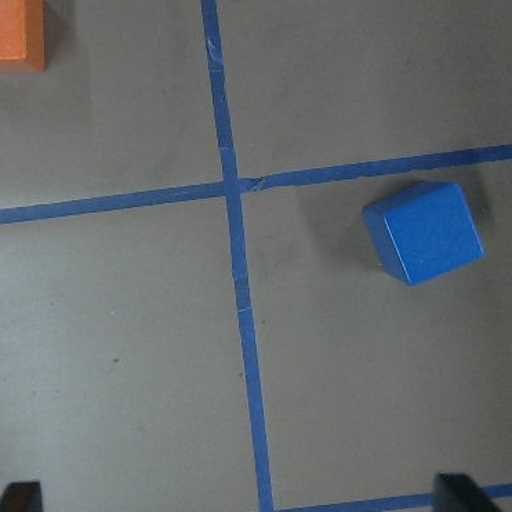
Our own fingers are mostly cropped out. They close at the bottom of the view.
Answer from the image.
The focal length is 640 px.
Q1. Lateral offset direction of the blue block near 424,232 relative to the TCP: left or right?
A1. Right.

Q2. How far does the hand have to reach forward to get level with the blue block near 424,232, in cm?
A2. 23.2 cm.

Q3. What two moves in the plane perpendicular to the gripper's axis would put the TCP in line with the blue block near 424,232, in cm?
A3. Right: 13.0 cm / up: 5.0 cm.

